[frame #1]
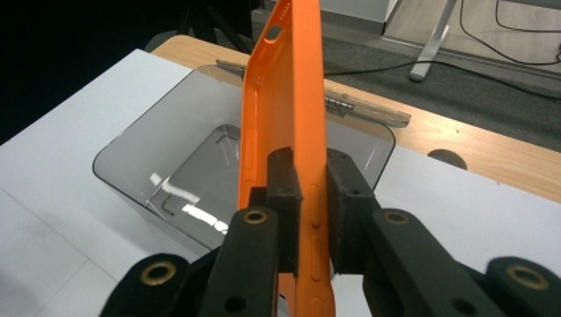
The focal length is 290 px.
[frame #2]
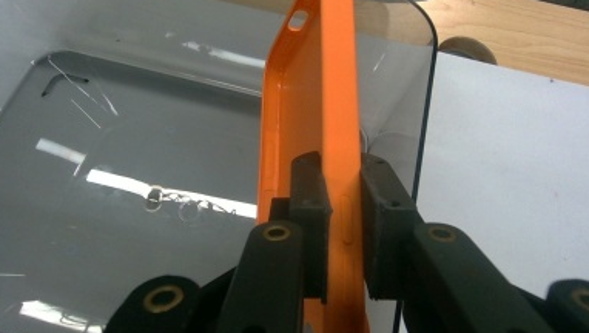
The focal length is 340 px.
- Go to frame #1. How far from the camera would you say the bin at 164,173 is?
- 36.1 cm
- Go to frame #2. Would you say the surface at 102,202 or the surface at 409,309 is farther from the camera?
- the surface at 102,202
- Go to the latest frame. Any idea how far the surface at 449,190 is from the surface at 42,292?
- 23.1 cm
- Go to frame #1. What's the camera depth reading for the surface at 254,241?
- 6.2 cm
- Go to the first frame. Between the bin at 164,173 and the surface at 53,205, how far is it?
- 13.5 cm
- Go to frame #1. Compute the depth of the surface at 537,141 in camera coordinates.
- 116.4 cm
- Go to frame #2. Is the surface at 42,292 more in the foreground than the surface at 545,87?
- yes
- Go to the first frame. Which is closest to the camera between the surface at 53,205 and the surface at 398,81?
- the surface at 53,205
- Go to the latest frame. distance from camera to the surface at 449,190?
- 20.2 cm
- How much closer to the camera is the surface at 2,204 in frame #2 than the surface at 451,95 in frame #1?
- 114.6 cm
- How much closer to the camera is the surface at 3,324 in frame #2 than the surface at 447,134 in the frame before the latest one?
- 22.8 cm
